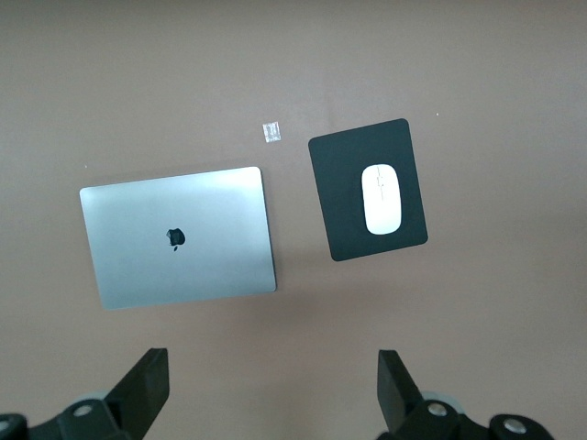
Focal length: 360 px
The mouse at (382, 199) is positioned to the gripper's right.
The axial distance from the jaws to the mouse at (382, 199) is 16.2 inches.
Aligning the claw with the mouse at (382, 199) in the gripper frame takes 5.7 inches right and 2.6 inches up.
